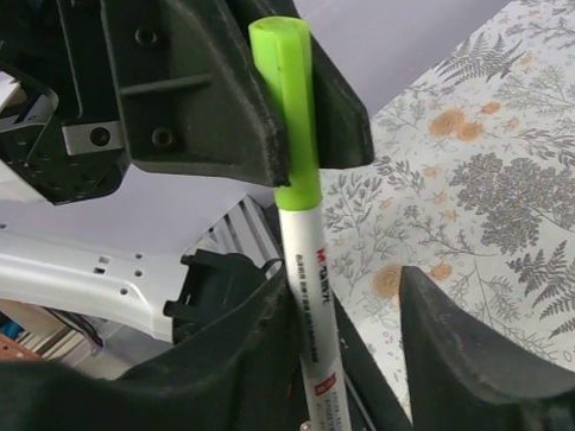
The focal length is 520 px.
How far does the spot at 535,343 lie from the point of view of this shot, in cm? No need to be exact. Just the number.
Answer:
38
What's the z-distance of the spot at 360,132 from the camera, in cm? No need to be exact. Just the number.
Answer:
11
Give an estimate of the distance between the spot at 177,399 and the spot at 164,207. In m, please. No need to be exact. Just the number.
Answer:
0.71
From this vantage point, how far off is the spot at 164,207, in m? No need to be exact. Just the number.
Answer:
0.75
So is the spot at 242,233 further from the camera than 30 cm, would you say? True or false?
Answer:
True
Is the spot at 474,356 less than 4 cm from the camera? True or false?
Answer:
False
